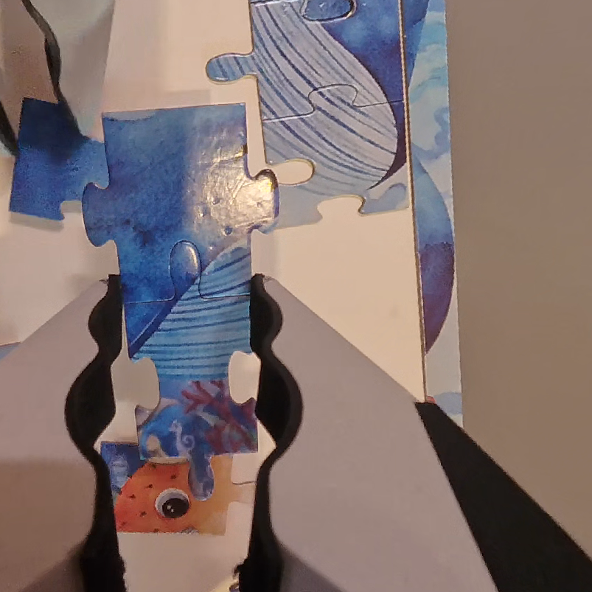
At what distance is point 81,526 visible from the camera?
0.220 ft

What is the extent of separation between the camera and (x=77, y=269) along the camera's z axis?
18.6 cm

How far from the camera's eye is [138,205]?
0.15 m

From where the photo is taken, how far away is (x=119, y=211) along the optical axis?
0.499 ft

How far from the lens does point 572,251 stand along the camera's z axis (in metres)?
0.23

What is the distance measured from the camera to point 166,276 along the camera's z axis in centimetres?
15.3

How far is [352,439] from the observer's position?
0.09m

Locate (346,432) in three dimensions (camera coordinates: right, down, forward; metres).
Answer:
(0.006, 0.021, 0.089)

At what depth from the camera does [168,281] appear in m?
0.15

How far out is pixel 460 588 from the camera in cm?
6.9

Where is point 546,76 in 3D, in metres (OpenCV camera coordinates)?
(0.077, -0.070, 0.220)
